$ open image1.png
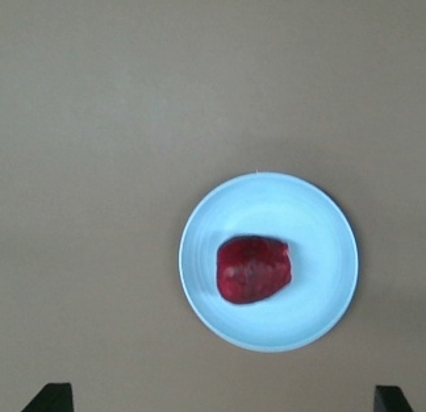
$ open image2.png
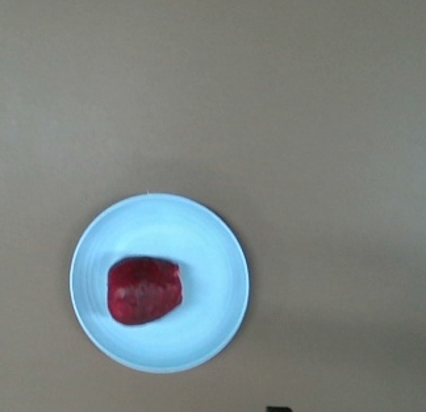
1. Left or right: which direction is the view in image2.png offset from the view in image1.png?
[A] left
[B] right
B
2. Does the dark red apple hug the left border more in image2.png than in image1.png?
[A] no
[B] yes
B
